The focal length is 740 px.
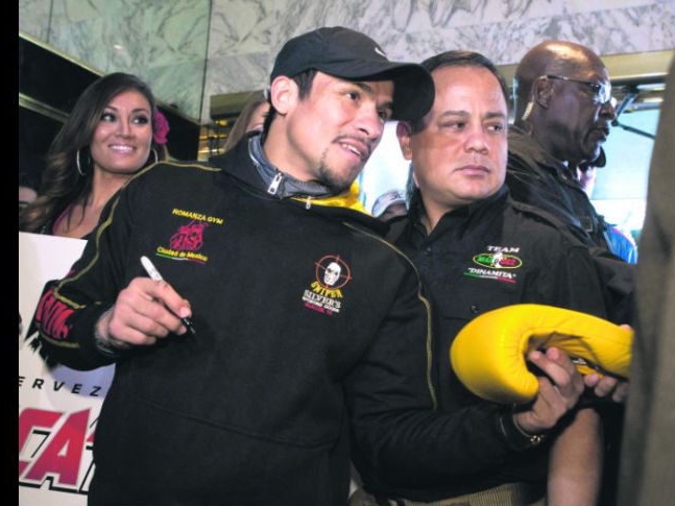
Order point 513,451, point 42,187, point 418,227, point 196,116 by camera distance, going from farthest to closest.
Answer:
1. point 196,116
2. point 42,187
3. point 418,227
4. point 513,451

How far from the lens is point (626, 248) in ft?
8.81

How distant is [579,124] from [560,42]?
15.5 inches

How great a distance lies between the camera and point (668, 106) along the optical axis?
0.51 metres

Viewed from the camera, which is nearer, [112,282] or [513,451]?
[513,451]

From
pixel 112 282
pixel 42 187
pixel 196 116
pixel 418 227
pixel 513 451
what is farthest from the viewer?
pixel 196 116

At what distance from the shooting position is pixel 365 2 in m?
5.01

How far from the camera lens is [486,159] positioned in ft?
5.66

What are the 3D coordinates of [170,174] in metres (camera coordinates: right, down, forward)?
(-0.34, -0.16, 1.53)

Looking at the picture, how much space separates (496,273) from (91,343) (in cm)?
83

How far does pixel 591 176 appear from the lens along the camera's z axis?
133 inches

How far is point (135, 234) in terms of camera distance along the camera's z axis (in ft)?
4.78

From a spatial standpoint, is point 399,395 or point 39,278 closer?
point 399,395

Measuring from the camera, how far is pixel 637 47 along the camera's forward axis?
4.20m

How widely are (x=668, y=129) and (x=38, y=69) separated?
14.6ft

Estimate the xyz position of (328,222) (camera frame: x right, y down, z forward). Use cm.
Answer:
(-2, -6, 147)

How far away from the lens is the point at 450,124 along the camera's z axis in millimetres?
1786

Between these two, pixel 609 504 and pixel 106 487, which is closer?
pixel 106 487

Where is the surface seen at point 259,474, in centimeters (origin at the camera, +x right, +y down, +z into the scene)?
(-13, 37, 126)

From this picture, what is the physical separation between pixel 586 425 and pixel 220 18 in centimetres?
486

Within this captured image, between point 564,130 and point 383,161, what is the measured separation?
1.93 metres

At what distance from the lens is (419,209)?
1872 millimetres

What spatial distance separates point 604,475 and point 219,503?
0.86 m
